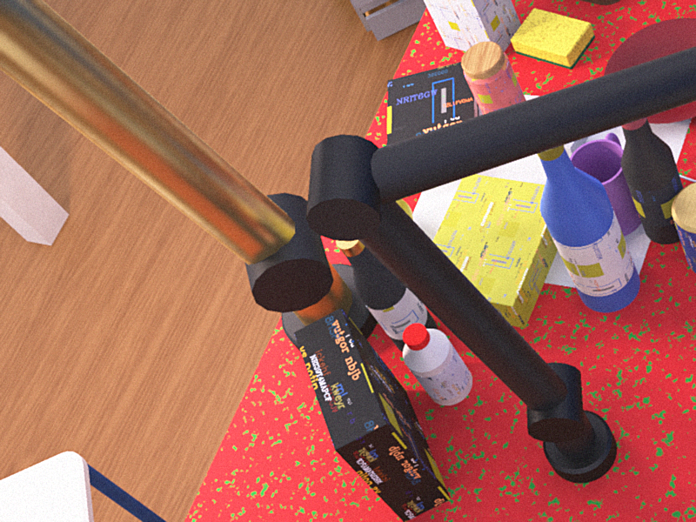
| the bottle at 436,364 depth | 1.44 m |
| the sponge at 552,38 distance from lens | 1.73 m |
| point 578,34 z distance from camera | 1.71 m |
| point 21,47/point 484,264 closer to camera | Point 21,47 |
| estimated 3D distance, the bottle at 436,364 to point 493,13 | 0.58 m |
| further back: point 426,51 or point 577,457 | Point 426,51 |
